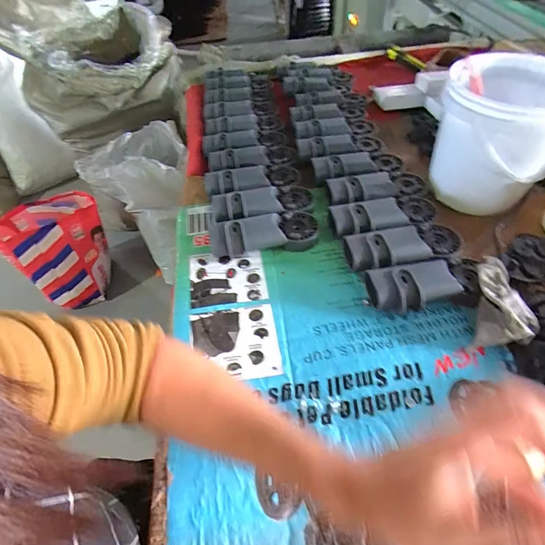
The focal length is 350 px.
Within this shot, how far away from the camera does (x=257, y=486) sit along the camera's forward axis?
0.33 metres

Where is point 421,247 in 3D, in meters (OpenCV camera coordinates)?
(0.204, -0.035, 0.480)

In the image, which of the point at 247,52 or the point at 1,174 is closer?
the point at 247,52

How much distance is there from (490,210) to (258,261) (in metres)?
0.37

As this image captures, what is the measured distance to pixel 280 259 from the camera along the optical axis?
0.52 metres

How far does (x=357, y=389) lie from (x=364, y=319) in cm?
9.1

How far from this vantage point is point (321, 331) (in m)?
0.44

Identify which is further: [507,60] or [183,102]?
[183,102]

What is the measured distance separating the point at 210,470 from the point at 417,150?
66.8cm

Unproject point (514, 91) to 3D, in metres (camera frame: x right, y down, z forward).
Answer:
(0.372, -0.280, 0.542)

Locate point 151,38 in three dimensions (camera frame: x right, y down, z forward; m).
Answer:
(-0.373, -0.718, 1.080)

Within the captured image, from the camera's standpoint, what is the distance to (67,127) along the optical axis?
41.86 inches

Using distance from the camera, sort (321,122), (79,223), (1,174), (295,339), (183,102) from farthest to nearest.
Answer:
(1,174) → (79,223) → (183,102) → (321,122) → (295,339)

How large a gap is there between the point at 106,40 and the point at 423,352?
48.96 inches

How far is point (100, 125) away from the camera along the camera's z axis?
3.541ft

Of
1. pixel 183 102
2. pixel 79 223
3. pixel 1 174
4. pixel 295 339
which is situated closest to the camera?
pixel 295 339

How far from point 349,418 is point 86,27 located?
130.1 cm

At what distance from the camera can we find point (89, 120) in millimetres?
1067

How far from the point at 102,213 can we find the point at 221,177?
117.3cm

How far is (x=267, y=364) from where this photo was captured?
40.7cm

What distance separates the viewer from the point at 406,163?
658 millimetres

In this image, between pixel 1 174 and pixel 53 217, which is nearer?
pixel 53 217

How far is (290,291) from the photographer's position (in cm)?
47.9
